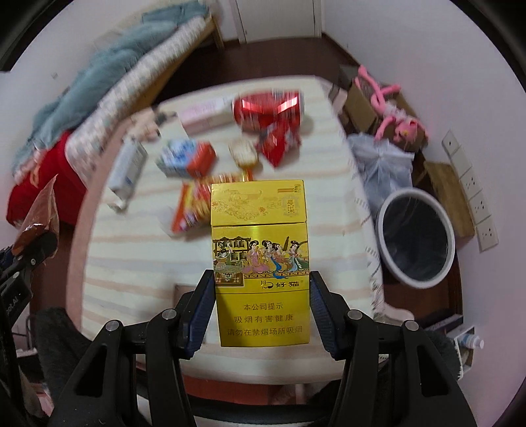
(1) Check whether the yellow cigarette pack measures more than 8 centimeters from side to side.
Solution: No.
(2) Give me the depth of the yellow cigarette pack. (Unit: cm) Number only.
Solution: 11.4
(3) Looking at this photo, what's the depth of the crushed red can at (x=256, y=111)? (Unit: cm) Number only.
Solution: 27.3
